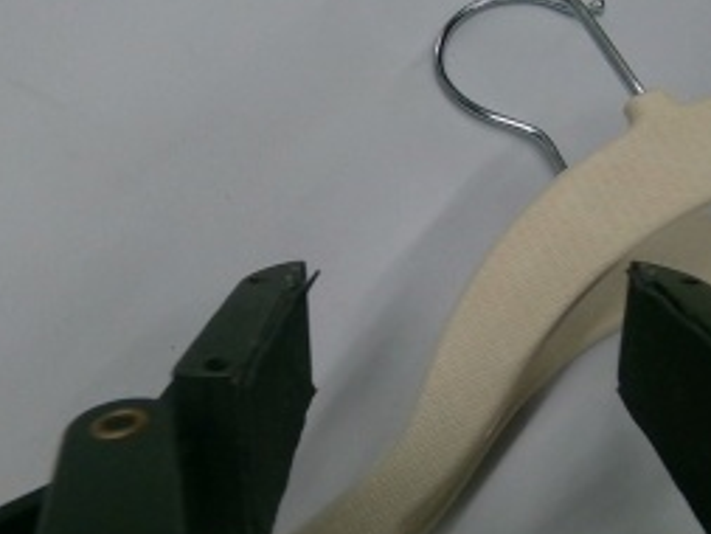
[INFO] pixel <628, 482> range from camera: 4.5 inches
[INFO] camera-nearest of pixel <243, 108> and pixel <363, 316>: Pixel <363, 316>
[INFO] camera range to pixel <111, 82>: 6.8 inches
